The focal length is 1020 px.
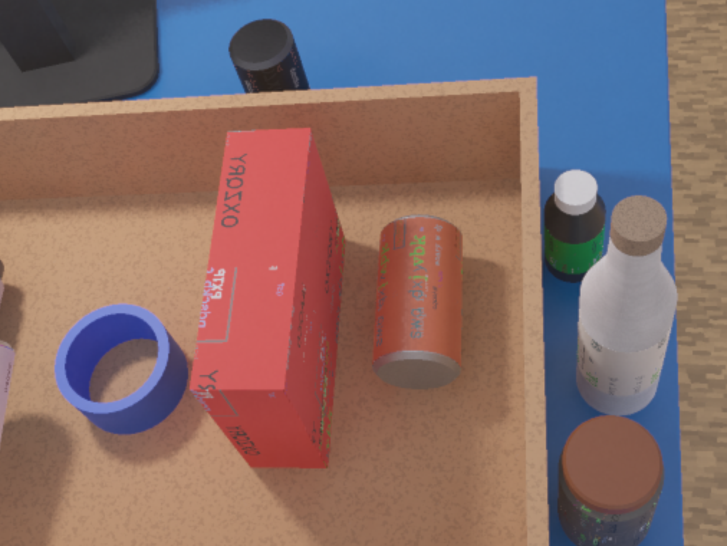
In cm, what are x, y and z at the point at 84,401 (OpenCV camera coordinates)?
(-21.3, 9.8, 77.3)

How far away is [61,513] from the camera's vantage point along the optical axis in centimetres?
78.4

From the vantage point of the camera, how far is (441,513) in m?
0.74

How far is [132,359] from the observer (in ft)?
2.75

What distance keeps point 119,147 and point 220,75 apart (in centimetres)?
16.2

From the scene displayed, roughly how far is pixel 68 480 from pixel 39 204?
0.27 meters

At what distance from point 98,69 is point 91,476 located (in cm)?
41.1

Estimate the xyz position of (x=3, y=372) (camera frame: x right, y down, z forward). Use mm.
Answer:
(-265, 74, 749)

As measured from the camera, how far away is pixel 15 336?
0.87m

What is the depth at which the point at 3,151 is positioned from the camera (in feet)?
2.86

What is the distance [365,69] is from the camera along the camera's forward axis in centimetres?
95.0

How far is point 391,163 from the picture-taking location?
853 mm

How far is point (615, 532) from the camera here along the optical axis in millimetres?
642

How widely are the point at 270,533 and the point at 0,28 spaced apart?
0.54 meters

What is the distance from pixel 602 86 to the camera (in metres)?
0.90

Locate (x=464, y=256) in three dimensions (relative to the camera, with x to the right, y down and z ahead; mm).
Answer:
(83, -14, 834)
